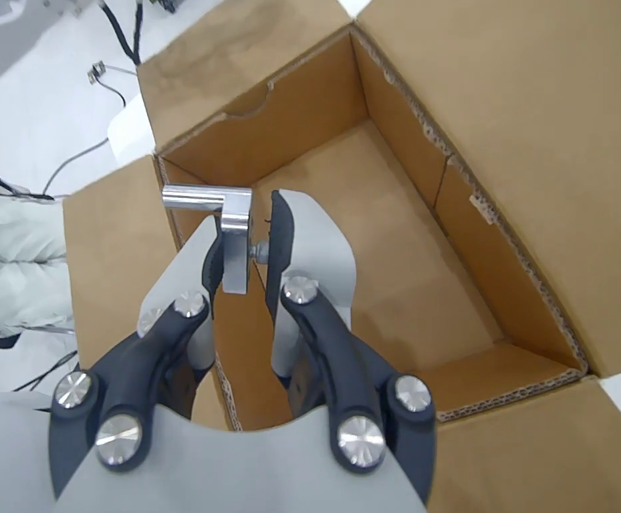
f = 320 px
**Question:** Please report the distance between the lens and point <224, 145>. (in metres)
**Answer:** 0.342 m

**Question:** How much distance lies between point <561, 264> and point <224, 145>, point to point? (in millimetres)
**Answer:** 309 mm

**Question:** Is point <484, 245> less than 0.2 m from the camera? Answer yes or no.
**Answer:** No

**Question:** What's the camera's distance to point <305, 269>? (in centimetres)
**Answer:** 9.8 cm

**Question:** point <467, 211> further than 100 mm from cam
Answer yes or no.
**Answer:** Yes

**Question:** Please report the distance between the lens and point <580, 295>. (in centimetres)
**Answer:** 19.3 cm

